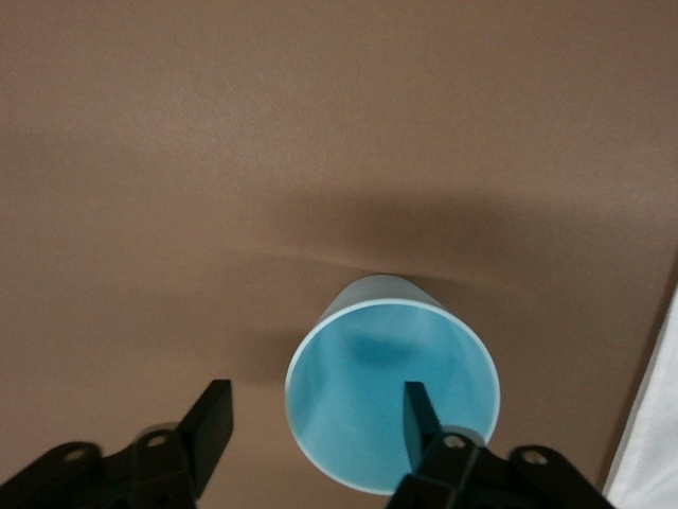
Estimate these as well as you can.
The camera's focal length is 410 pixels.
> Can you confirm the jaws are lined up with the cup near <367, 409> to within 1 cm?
no
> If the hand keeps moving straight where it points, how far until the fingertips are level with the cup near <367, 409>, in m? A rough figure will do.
0.03
